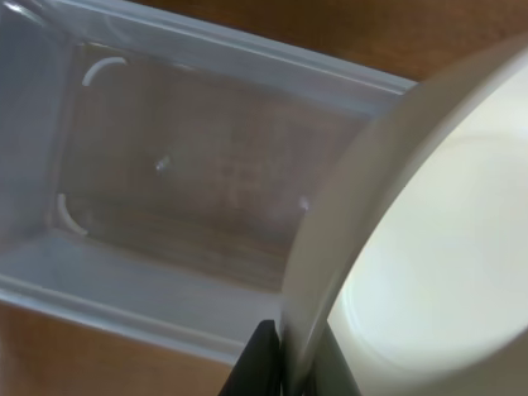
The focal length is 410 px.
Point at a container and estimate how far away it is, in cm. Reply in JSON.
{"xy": [148, 129], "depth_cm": 32.7}
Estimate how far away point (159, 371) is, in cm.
34.8
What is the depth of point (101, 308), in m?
0.255
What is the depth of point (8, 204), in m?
0.288
